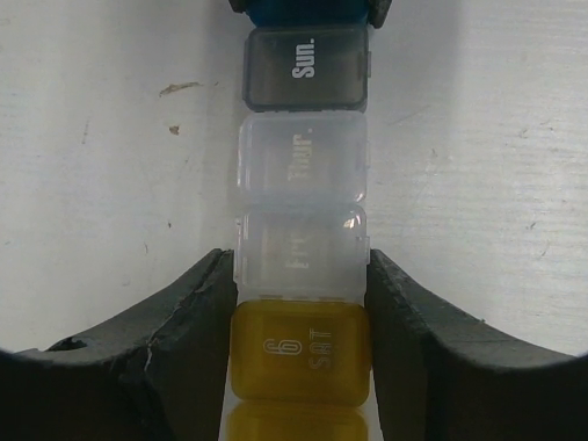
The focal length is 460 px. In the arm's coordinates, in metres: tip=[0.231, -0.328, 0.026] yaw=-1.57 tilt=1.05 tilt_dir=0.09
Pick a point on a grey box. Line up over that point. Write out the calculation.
Grey box: pixel (313, 67)
Going straight down, the gripper lands at: (300, 261)
Error right in the picture ≈ 0.007 m
Error up in the picture ≈ 0.058 m
Picture right, in the arm's axes = (cos(yaw), sin(yaw)) = (cos(-1.57), sin(-1.57)) = (0.001, -1.000)
Picture up, in the arm's axes = (-sin(yaw), cos(yaw)) = (1.000, 0.001)
Move = error right × picture right + error up × picture up = 0.007 × (0.001, -1.000) + 0.058 × (1.000, 0.001) = (0.058, -0.007) m
Target = tip + move = (0.231, -0.328) + (0.058, -0.007) = (0.289, -0.335) m
Distance to move = √(0.058² + (-0.007)²) = 0.058 m
Lined up before the move (within 0.02 m)? 0.058 ≥ 0.02, so no
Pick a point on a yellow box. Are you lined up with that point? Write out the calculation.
Yellow box: pixel (297, 352)
Going straight down, the gripper lands at: (300, 261)
Error right in the picture ≈ 0.002 m
Error up in the picture ≈ -0.027 m
Picture right, in the arm's axes = (cos(yaw), sin(yaw)) = (cos(-1.57), sin(-1.57)) = (0.001, -1.000)
Picture up, in the arm's axes = (-sin(yaw), cos(yaw)) = (1.000, 0.001)
Move = error right × picture right + error up × picture up = 0.002 × (0.001, -1.000) + (-0.027) × (1.000, 0.001) = (-0.027, -0.002) m
Target = tip + move = (0.231, -0.328) + (-0.027, -0.002) = (0.204, -0.330) m
Distance to move = √((-0.027)² + (-0.002)²) = 0.027 m
Lined up (within 0.02 m)? 0.027 ≥ 0.02, so no
